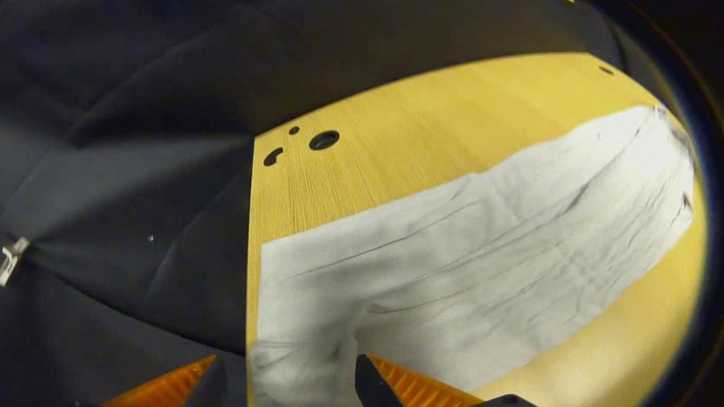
I'm trying to tell which is farther from the camera, the spot at pixel [302, 350] or the yellow wooden table seen at [429, 136].
Answer: yellow wooden table seen at [429, 136]
please estimate depth for the spot at pixel [101, 120]
Measure in inches. Digits only.
Answer: 11.9
Depth check: which is nearer the camera, the spot at pixel [214, 223] or the spot at pixel [342, 291]?
Answer: spot at pixel [342, 291]
Depth-wise, which is further back, the spot at pixel [461, 210] or the spot at pixel [231, 85]?
Answer: spot at pixel [231, 85]
